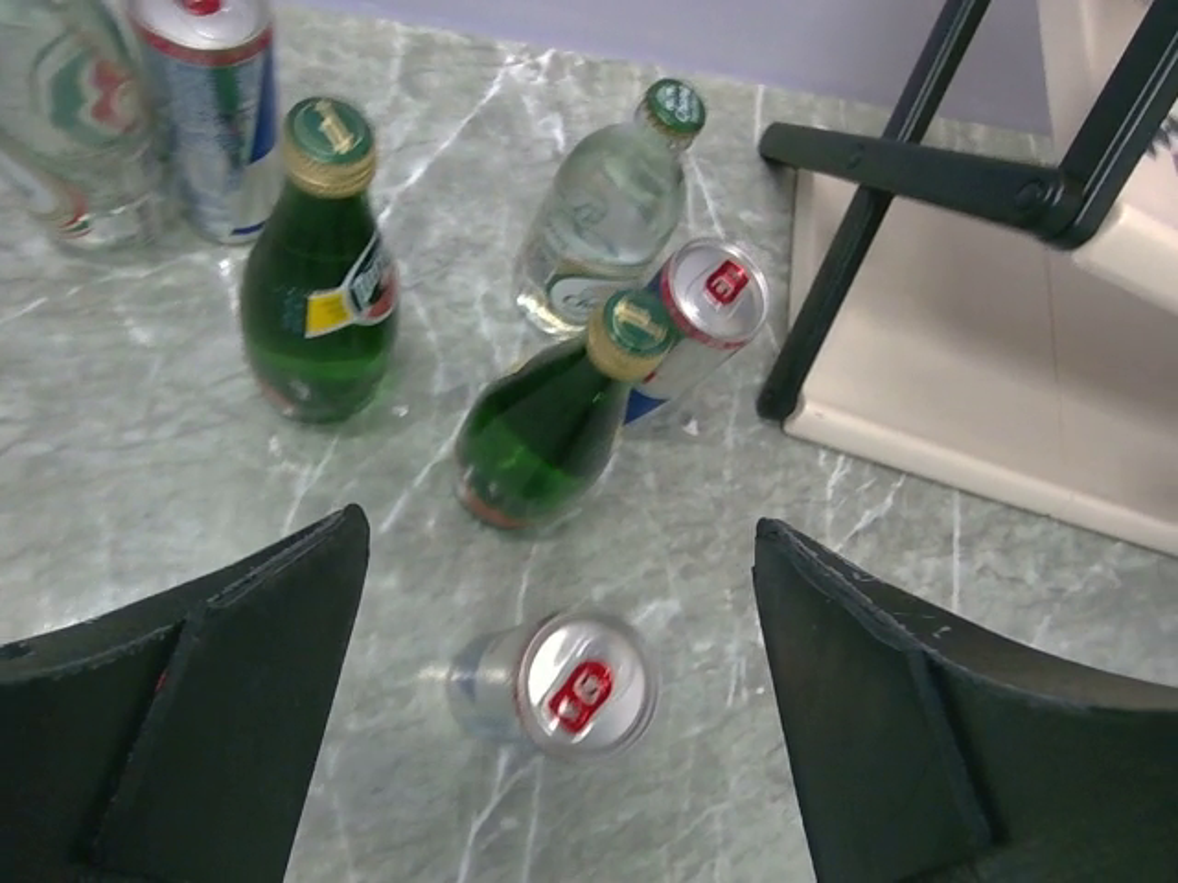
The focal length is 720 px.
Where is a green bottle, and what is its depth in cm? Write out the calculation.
Position in the image: (321, 271)
Edges: (249, 260), (392, 260)
Size in the image = 392 - 249 = 143 px
Actual size ≈ 5.3 cm
Distance from the camera = focal length · actual size / size in the image = 720 · 5.3 / 143 = 26.7 cm
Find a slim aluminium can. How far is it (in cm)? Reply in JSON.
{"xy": [709, 284], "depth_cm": 31.7}
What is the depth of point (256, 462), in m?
0.357
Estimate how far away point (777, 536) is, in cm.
13.4
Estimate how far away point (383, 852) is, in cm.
32.4
